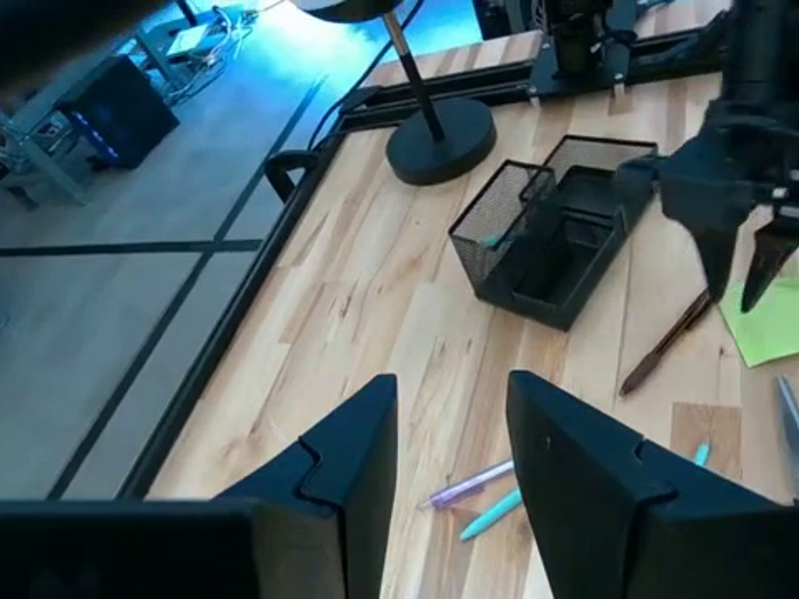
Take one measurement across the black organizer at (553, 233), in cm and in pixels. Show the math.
Physical size ~ 14.8 cm
Edges: (493, 174), (617, 253)
Size in the image = sqrt((617 - 493)**2 + (253 - 174)**2) = 147 px
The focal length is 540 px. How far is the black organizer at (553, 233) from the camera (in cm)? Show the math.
Distance from the camera = focal length * physical size / size in the image = 540 * 14.8 / 147 = 54.4 cm
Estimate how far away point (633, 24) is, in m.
0.711
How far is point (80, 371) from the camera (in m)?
2.203
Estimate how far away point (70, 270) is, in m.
2.788
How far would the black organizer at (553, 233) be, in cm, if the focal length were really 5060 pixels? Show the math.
Distance from the camera = focal length * physical size / size in the image = 5060 * 14.8 / 147 = 509.4 cm
